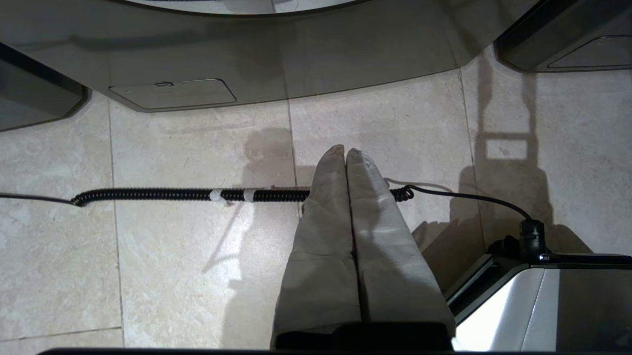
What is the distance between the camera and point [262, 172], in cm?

60.3 cm

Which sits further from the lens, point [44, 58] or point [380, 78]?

Point [380, 78]

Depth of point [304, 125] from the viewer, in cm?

61.1 cm

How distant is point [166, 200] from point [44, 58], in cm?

29.1 cm

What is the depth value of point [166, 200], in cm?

59.6 cm

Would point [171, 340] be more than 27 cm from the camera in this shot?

Yes

